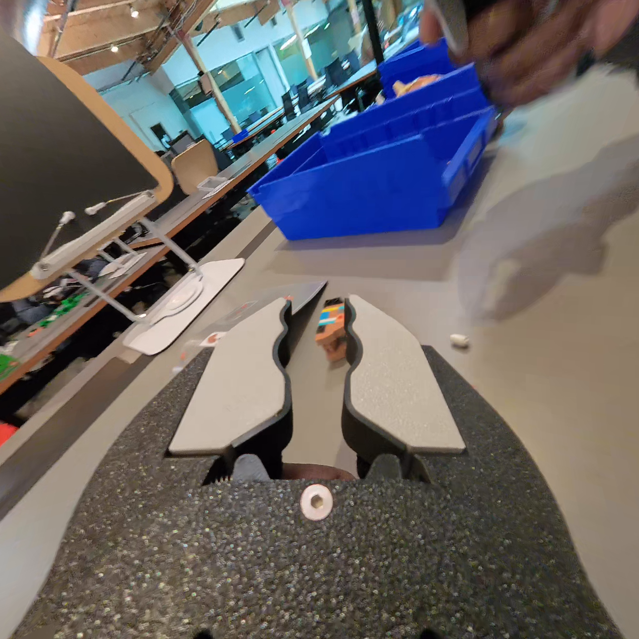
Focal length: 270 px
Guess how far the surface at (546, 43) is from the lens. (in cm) 17.1 centimetres
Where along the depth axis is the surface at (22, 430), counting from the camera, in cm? 42.1 centimetres
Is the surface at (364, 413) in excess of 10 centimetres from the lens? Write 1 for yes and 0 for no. 0
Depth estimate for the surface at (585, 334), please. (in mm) 169 millimetres
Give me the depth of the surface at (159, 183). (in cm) 48.6 centimetres
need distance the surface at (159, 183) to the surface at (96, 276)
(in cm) 165.6 centimetres
